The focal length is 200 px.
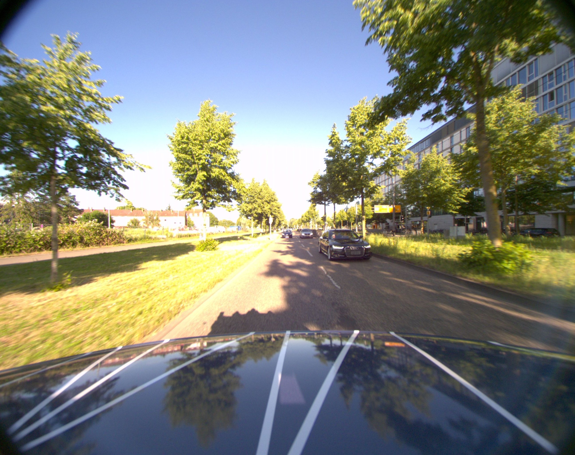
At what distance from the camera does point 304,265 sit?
29.8 feet

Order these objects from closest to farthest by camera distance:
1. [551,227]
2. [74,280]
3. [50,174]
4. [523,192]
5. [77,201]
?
[50,174] → [74,280] → [523,192] → [551,227] → [77,201]

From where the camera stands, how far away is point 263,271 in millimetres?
8042

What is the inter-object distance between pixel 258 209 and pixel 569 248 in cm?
2995

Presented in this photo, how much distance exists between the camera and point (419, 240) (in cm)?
2069

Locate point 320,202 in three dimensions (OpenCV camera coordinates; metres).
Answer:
(4.30, -3.64, 27.24)

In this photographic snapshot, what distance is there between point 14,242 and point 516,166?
33722mm

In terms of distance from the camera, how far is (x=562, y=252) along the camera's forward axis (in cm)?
1046

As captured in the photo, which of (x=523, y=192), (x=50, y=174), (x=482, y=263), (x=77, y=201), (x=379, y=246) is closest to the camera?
(x=482, y=263)

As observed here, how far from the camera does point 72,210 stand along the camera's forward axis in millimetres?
71475

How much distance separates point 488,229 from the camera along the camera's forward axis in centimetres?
542

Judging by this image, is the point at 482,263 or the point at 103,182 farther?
the point at 103,182

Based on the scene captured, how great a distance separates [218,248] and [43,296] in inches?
478

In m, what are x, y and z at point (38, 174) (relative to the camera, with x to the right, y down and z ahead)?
(-6.84, -1.49, 5.53)

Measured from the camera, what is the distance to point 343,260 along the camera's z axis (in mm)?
10246

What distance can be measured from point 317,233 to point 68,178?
33.2m

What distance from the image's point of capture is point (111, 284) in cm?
651

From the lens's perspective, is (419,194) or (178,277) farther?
(419,194)

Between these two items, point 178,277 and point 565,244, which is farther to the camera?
point 565,244

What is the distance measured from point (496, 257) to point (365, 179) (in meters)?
11.1

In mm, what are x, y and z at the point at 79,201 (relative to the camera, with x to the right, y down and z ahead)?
(-74262, -10006, 71771)

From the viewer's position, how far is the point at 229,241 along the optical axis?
81.9 ft

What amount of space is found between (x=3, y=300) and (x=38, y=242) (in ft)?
40.3
